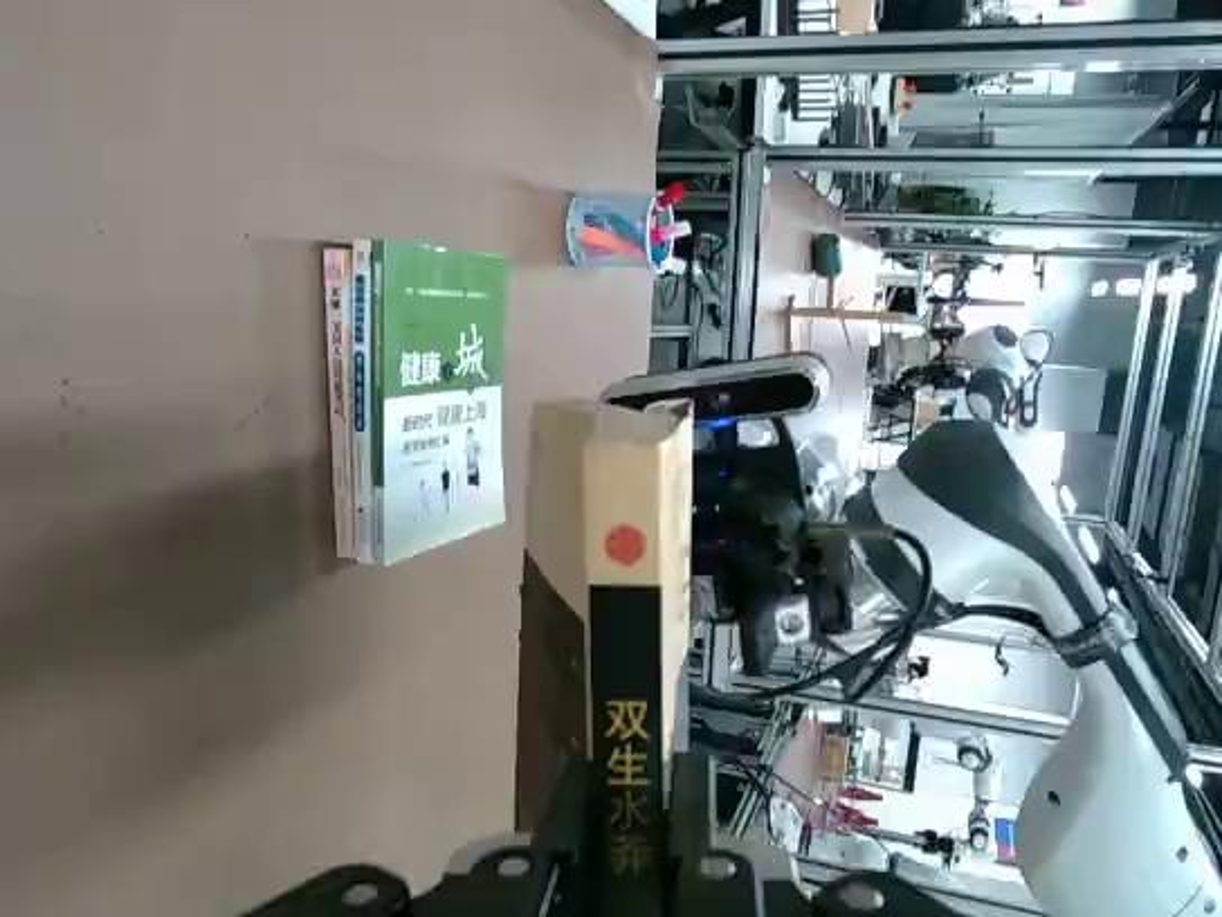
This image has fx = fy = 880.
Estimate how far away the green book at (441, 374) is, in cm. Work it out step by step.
True span ≈ 23.7 cm
Endpoints: (441, 248), (441, 545)
Apparent span = 545 - 248 = 297 px
Depth = focal length × true span / apparent span = 880 × 23.7 / 297 = 70.2 cm
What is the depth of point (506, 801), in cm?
99.4
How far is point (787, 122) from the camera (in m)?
1.948
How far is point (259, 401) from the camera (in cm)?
57.4
